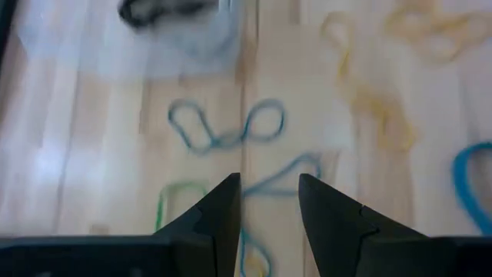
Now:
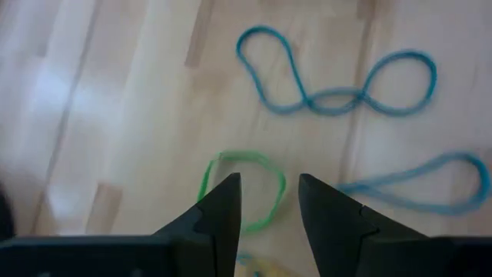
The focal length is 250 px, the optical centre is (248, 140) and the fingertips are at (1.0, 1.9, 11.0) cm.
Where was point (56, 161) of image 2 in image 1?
[59, 214]
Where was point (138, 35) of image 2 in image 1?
[106, 115]
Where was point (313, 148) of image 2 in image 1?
[223, 171]
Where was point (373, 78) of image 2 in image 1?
[250, 121]
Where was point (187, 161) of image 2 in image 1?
[147, 197]
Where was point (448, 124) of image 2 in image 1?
[294, 140]
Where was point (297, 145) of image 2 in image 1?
[213, 170]
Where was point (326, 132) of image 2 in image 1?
[229, 159]
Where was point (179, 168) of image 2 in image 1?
[142, 203]
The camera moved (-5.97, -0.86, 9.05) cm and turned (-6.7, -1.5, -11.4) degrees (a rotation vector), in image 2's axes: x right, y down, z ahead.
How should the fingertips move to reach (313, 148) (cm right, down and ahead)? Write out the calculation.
Same point in image 1: (223, 171)
Lens distortion: small
With the camera's turn undone = (223, 171) rotated by (6.7, 1.5, 11.4) degrees = (227, 137)
Disparity in x = 227 − 313 = -86 px
Pixels from centre = 227 − 248 = -21 px
Depth = (focal length × move right − pixels from centre × move ahead) / disparity = (250 × (-5.97) − (-21) × 9.05) / (-86) = (-1492.5 − (-190.05)) / (-86) = -1302.45 / (-86) = 15.1 cm
Right of the camera = (x − centre x) × depth / focal length = (313 − 248) × 15.1 / 250 = 3.9 cm
Down from the camera = (y − centre y) × depth / focal length = (148 − 140) × 15.1 / 250 = 0.5 cm
From the fingertips = (right, down, depth) − fingertips = (3.9, 0.5, 15.1) − (1.0, 1.9, 11.0) = (2.9, -1.4, 4.1) cm
Is that point where the fingertips would close? no
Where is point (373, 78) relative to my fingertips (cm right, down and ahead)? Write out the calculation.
Same point in image 1: (250, 121)
Lens distortion: small
With the camera's turn undone = (250, 121) rotated by (6.7, 1.5, 11.4) degrees = (263, 93)
Disparity in x = 263 − 373 = -110 px
Pixels from centre = 263 − 248 = 15 px
Depth = (focal length × move right − pixels from centre × move ahead) / disparity = (250 × (-5.97) − 15 × 9.05) / (-110) = (-1492.5 − 135.75) / (-110) = -1628.25 / (-110) = 14.8 cm
Right of the camera = (x − centre x) × depth / focal length = (373 − 248) × 14.8 / 250 = 7.4 cm
Down from the camera = (y − centre y) × depth / focal length = (78 − 140) × 14.8 / 250 = -3.7 cm
From the fingertips = (right, down, depth) − fingertips = (7.4, -3.7, 14.8) − (1.0, 1.9, 11.0) = (6.4, -5.6, 3.8) cm
Is that point where the fingertips would close? no
